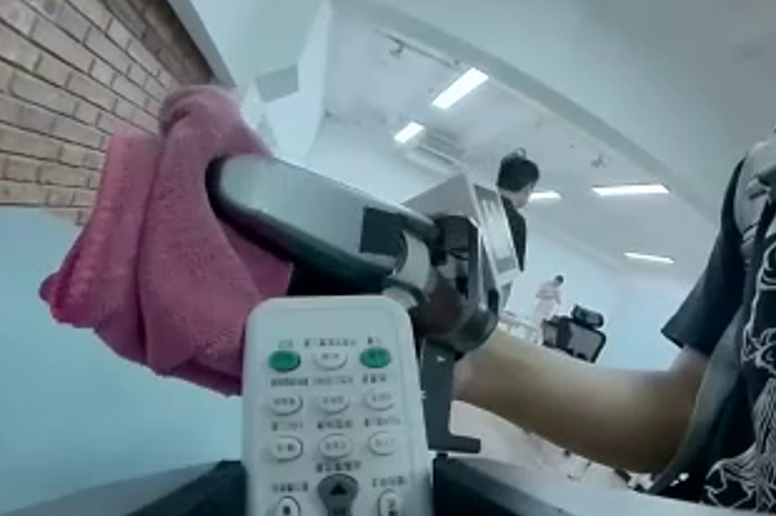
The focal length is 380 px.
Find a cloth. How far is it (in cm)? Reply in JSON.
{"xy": [166, 241], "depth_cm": 9.9}
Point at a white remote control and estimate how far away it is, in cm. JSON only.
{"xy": [334, 512], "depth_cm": 9.5}
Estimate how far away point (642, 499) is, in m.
0.063
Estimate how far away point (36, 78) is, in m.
0.628
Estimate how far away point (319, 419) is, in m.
0.103
